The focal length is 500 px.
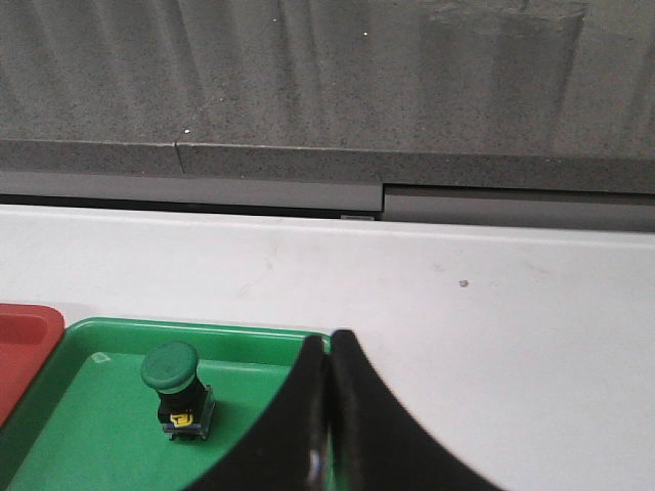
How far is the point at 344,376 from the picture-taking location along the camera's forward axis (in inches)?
3.57

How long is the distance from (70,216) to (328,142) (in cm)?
32.9

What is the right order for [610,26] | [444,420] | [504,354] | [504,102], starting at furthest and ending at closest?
[610,26], [504,102], [504,354], [444,420]

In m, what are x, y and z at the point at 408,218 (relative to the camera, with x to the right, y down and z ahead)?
(0.099, -0.018, 0.589)

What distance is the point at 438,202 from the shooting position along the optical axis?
0.568 meters

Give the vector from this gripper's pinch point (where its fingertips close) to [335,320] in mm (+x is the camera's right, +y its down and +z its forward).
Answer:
(7, 50, 356)

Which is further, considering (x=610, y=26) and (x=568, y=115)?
(x=610, y=26)

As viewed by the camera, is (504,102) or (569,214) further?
(504,102)

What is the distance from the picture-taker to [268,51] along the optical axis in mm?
756

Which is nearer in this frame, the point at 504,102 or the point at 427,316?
the point at 427,316

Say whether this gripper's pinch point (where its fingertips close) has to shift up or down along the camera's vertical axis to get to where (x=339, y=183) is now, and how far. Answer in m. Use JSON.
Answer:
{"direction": "up", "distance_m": 0.089}

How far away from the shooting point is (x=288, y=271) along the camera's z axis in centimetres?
52.7

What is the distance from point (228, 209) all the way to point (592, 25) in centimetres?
63.1

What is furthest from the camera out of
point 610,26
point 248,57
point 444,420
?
point 610,26

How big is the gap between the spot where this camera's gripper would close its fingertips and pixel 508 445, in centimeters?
31.7

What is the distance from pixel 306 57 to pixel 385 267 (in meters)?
0.364

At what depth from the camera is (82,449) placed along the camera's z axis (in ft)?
1.262

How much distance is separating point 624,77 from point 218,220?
1.747 feet

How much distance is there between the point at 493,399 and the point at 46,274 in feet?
1.501

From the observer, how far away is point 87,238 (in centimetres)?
58.0

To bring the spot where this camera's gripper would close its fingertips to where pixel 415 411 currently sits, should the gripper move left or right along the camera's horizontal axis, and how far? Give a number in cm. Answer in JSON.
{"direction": "right", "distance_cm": 6.9}

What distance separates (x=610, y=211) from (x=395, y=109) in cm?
25.8

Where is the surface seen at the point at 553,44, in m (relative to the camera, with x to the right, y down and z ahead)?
(0.330, -0.272, 0.732)

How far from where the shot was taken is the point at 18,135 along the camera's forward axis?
0.573 metres

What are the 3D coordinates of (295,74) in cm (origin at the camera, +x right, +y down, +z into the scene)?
(-3.9, -21.7, 68.7)

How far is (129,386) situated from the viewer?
428mm

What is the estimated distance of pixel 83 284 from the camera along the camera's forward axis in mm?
524
